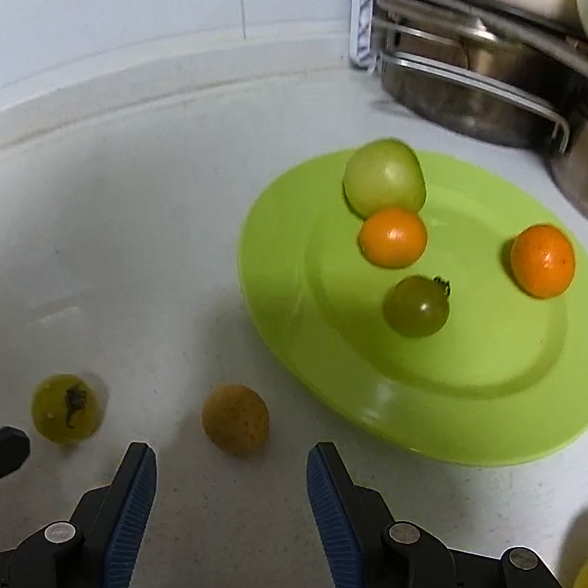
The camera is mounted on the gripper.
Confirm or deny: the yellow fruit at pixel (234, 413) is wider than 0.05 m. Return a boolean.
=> False
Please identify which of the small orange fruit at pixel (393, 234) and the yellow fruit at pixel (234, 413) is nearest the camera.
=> The yellow fruit
